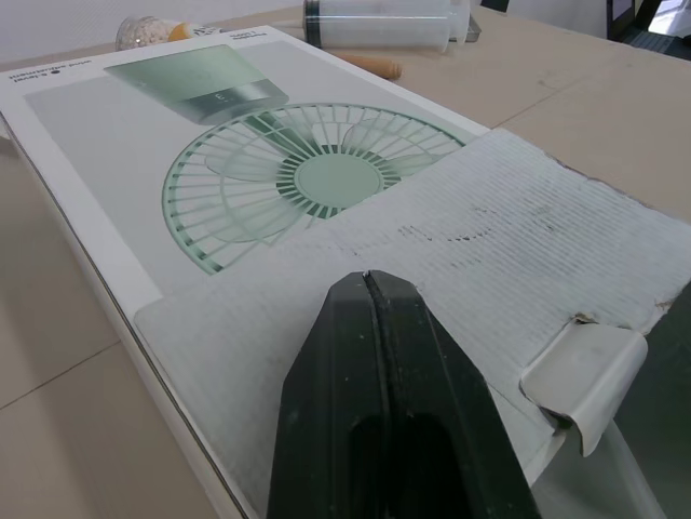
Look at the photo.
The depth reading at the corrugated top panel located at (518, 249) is 4.8 in.
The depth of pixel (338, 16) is 17.2 in.
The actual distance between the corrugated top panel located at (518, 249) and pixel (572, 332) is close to 1.2 in.
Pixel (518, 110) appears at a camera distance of 15.0 in.
